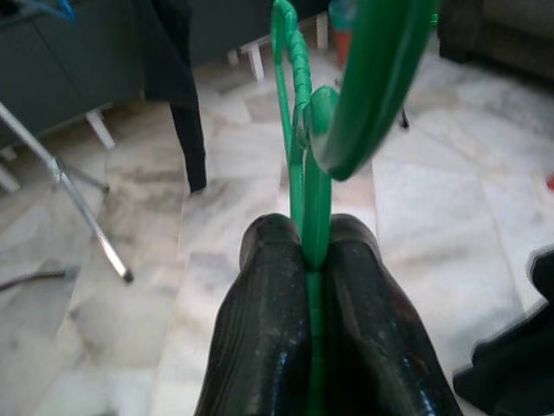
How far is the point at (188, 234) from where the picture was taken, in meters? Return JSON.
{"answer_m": 1.071}
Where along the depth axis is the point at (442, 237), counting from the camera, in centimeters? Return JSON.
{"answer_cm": 95.3}
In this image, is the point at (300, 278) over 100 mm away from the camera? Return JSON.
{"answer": false}
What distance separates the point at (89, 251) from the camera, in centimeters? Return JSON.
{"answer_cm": 107.7}
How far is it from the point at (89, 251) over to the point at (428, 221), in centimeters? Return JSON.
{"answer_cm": 102.1}
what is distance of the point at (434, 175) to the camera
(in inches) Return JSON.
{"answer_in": 43.3}
